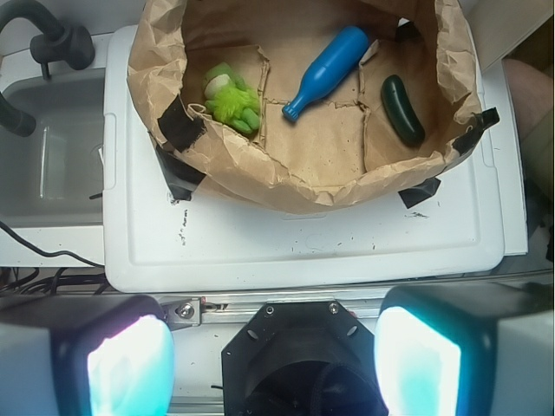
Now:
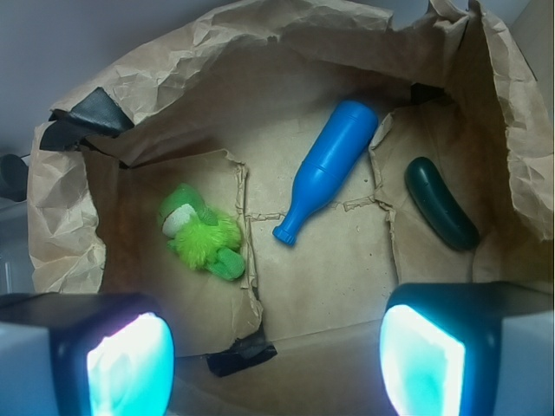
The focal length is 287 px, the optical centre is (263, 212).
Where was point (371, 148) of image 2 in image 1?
[361, 63]
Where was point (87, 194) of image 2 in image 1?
[179, 28]
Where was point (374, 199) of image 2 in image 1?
[357, 102]
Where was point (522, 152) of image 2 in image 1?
[445, 46]
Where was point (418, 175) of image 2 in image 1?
[389, 85]
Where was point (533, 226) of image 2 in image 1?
[448, 93]
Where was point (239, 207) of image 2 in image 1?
[260, 90]
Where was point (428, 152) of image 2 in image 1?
[401, 76]
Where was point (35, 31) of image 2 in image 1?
out of view
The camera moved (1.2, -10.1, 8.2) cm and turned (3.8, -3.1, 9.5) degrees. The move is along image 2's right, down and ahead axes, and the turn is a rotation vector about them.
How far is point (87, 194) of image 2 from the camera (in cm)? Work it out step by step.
In image 1: (179, 28)
Lens distortion: too large to triangulate
Depth: about 13.0 cm
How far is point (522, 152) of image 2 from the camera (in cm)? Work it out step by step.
In image 1: (445, 46)
Lens distortion: too large to triangulate
Depth: about 10.9 cm
